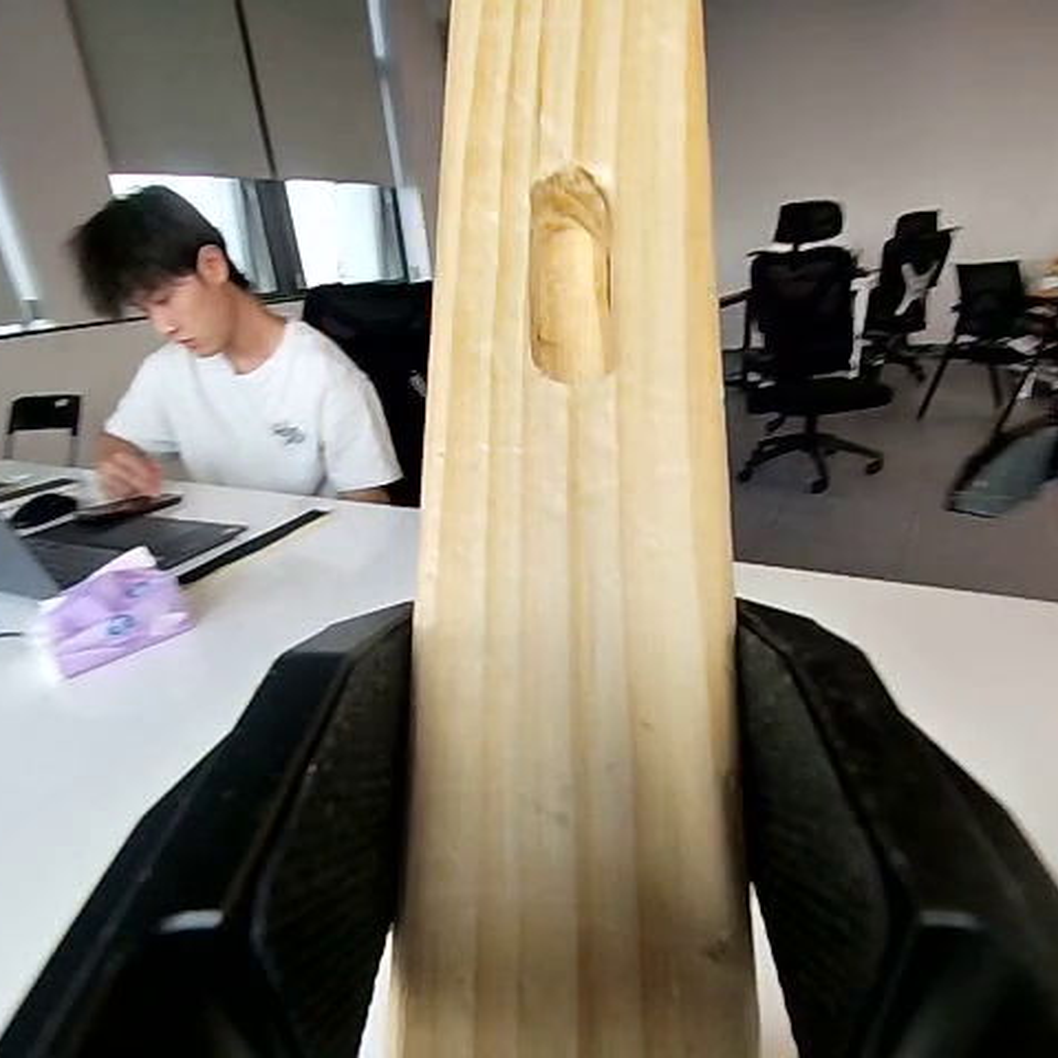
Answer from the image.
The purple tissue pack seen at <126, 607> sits 25 in from the camera.
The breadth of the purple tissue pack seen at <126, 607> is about 3 in.
